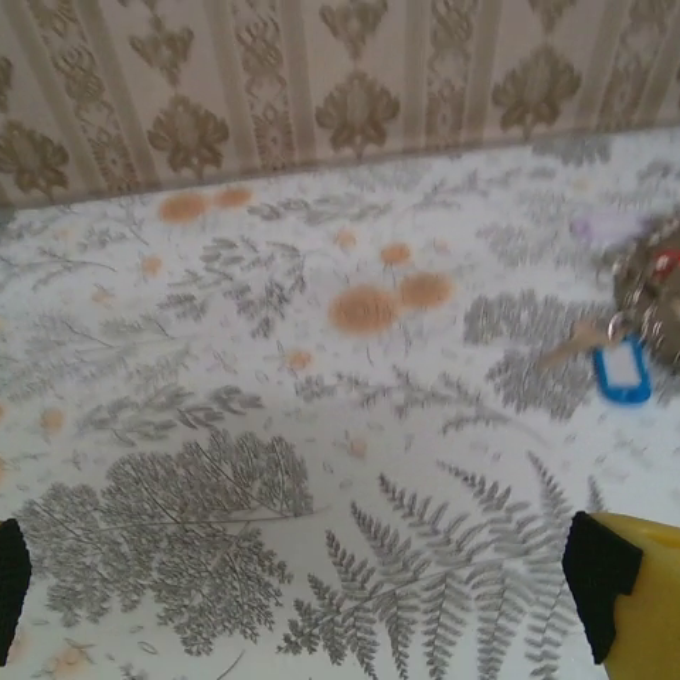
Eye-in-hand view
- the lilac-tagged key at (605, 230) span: 1.8 inches
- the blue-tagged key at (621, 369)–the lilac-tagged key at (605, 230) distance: 4.5 inches
